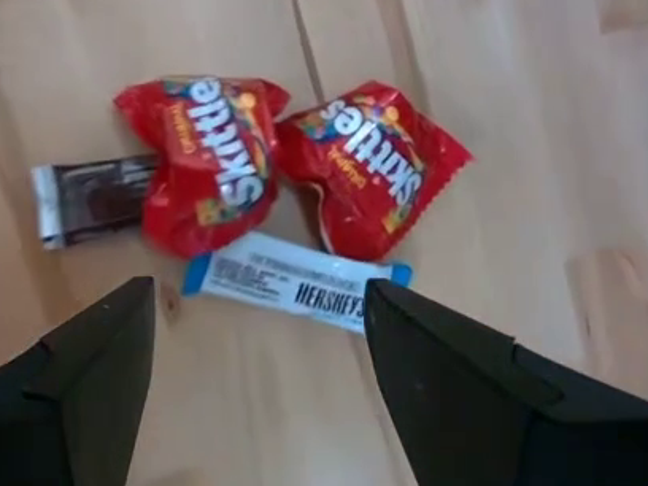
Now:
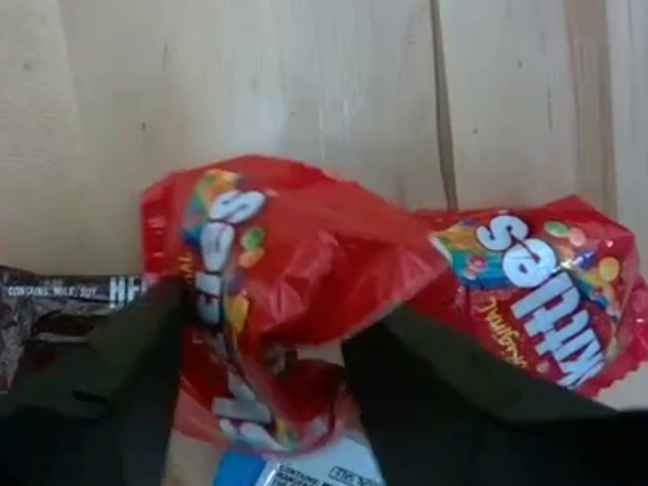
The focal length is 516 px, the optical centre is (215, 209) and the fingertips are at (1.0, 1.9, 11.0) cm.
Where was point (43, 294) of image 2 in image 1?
[85, 172]
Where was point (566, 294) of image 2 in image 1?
[372, 133]
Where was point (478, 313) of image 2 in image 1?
[328, 155]
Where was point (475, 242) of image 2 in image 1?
[319, 118]
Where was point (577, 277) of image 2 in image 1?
[375, 121]
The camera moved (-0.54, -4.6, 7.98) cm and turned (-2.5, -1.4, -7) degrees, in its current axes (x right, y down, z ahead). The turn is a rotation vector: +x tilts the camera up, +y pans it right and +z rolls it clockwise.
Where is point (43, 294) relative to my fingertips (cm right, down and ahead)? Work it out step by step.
Same point in image 1: (85, 172)
Lens distortion: small
Without the rotation = (85, 172) rotated by (2.5, 1.4, 7) degrees = (105, 135)
Disparity in y = 135 - 294 = -159 px
Pixels from centre = 135 - 209 = -74 px
Depth = (focal length × move down - pixels from centre × move ahead) / disparity = (516 × (-4.6) - (-74) × 7.98) / (-159) = (-2373.6 - (-590.52)) / (-159) = -1783.08 / (-159) = 11.2 cm
Right of the camera = (x - centre x) × depth / focal length = (43 - 215) × 11.2 / 516 = -3.7 cm
Down from the camera = (y - centre y) × depth / focal length = (294 - 209) × 11.2 / 516 = 1.8 cm
Offset = (right, down, depth) - fingertips = (-3.7, 1.8, 11.2) - (1.0, 1.9, 11.0) = (-4.7, -0.1, 0.2) cm
Between the fingers? maybe
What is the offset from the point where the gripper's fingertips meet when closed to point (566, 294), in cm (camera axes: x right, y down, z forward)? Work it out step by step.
Same point in image 1: (372, 133)
Lens distortion: small
Without the rotation = (372, 133) rotated by (2.5, 1.4, 7) degrees = (397, 130)
Disparity in x = 397 - 566 = -169 px
Pixels from centre = 397 - 215 = 182 px
Depth = (focal length × move right - pixels from centre × move ahead) / disparity = (516 × (-0.54) - 182 × 7.98) / (-169) = (-278.64 - 1452.36) / (-169) = -1731 / (-169) = 10.2 cm
Right of the camera = (x - centre x) × depth / focal length = (566 - 215) × 10.2 / 516 = 6.9 cm
Down from the camera = (y - centre y) × depth / focal length = (294 - 209) × 10.2 / 516 = 1.7 cm
Offset = (right, down, depth) - fingertips = (6.9, 1.7, 10.2) - (1.0, 1.9, 11.0) = (5.9, -0.2, -0.8) cm
Between the fingers? no
